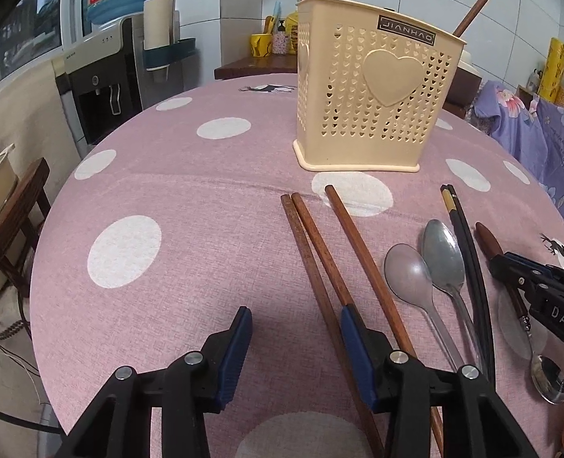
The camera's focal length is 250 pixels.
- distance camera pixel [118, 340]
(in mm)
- 112 mm
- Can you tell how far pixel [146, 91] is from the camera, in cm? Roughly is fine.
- 58 cm
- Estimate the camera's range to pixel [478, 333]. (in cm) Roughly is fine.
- 11 cm
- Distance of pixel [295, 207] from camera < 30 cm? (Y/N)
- Y
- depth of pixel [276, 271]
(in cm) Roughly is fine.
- 15 cm
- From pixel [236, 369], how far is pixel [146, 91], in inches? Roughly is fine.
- 32 in
